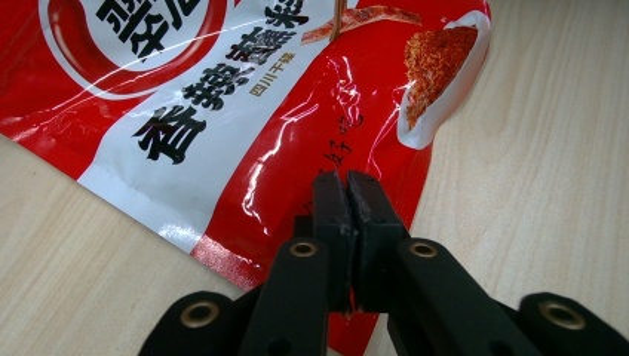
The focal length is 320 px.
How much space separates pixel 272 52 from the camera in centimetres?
14.2

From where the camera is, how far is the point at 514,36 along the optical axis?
0.526ft

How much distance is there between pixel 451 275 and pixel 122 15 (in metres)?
0.175

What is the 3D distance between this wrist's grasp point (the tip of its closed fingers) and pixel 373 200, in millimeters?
33

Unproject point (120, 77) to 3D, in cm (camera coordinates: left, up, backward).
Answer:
(8.9, 4.6, -14.7)

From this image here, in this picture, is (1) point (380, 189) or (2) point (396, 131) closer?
(1) point (380, 189)

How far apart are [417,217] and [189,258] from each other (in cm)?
8.8

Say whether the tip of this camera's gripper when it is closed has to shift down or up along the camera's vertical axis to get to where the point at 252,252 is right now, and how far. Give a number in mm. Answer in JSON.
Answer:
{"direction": "down", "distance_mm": 19}

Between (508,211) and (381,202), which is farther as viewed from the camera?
(508,211)

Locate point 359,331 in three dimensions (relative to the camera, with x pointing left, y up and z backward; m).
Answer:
(-0.013, -0.045, -0.095)

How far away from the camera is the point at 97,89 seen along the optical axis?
5.73 inches

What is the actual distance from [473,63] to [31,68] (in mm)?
200

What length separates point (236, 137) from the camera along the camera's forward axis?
12.2cm

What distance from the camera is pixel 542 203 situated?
0.127 metres

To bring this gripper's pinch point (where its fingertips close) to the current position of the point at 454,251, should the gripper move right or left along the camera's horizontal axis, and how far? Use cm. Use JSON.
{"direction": "right", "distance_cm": 4.3}

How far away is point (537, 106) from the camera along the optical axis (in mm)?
144

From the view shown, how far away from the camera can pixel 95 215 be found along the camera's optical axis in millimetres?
127

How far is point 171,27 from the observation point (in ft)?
0.504

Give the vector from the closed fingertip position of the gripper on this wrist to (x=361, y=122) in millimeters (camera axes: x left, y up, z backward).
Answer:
(-8, 28, -6)

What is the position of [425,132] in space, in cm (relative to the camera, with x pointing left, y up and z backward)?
(-4.4, 1.8, -12.8)

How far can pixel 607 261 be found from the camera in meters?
0.118

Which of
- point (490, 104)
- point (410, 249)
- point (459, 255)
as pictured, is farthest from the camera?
point (490, 104)

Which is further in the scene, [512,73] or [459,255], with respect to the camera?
[512,73]

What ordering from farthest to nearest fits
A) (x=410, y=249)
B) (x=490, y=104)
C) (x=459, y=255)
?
(x=490, y=104) → (x=459, y=255) → (x=410, y=249)

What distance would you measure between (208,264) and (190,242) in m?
0.011

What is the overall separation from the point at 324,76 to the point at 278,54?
2.7cm

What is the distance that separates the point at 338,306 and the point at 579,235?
0.347 ft
